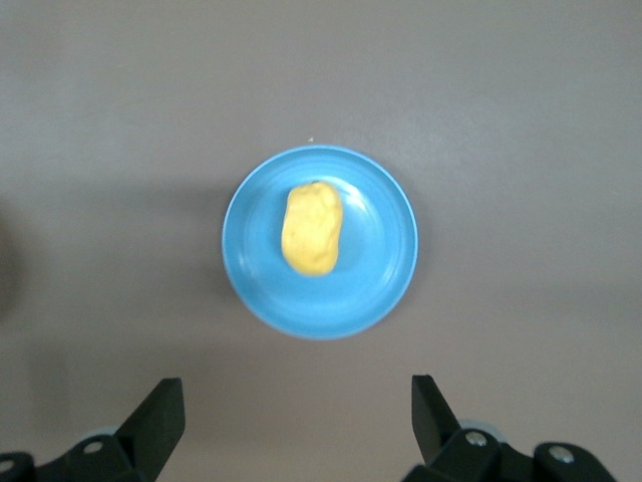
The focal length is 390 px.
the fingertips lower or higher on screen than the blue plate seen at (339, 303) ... lower
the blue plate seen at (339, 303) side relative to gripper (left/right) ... right
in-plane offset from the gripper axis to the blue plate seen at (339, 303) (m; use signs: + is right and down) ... (0.030, 0.035)
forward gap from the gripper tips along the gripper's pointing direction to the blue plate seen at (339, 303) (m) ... 0.249
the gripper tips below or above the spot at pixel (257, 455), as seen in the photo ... above
